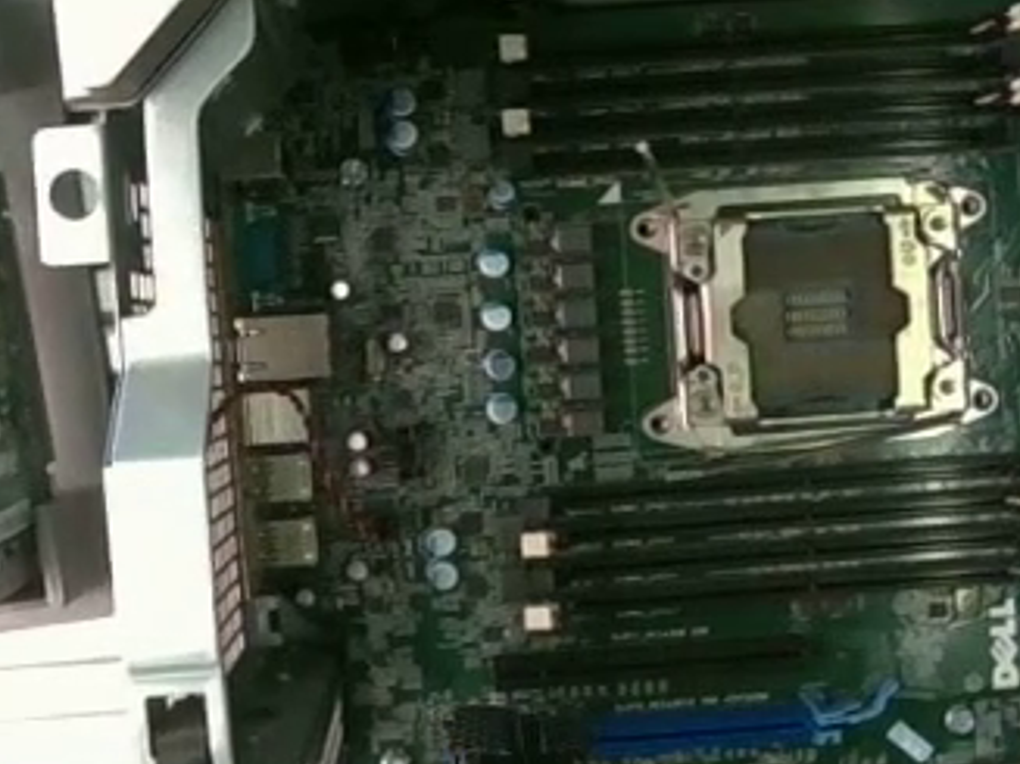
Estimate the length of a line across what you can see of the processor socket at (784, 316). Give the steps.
Real span: about 8.3 cm
Opposite edges: (671, 324), (961, 305)
Apparent span = sqrt((961 - 671)^2 + (324 - 305)^2) = 291 px
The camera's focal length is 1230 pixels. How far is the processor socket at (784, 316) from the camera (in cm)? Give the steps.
Distance from the camera = focal length * real span / apparent span = 1230 * 8.3 / 291 = 35.1 cm
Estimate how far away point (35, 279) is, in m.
0.365
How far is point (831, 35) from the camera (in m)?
0.349
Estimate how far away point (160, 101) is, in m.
0.216
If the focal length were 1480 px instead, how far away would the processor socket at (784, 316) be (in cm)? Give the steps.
Distance from the camera = focal length * real span / apparent span = 1480 * 8.3 / 291 = 42.2 cm
